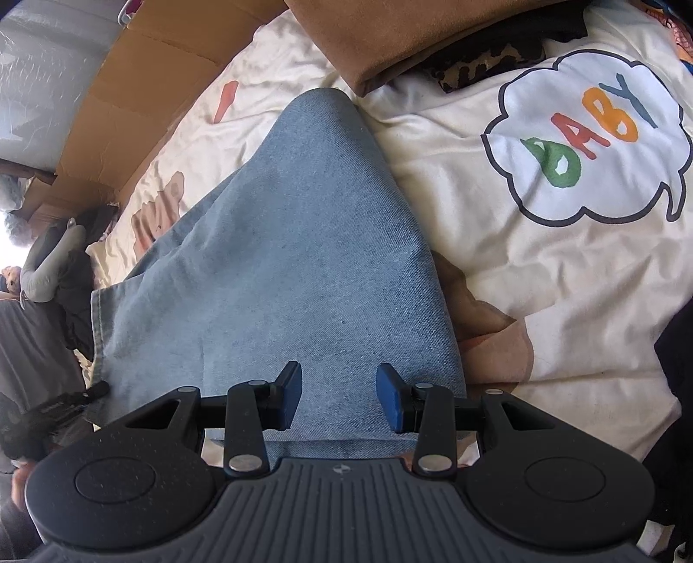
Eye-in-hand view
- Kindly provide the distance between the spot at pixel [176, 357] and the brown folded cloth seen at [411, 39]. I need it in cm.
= 34.4
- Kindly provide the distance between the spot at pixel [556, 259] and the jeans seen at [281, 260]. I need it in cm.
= 18.6
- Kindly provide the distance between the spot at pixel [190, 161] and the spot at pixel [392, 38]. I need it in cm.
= 37.1
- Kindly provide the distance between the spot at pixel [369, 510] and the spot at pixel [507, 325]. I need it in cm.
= 16.8
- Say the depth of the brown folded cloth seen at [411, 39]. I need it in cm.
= 17.6
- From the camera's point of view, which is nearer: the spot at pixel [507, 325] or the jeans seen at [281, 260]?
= spot at pixel [507, 325]
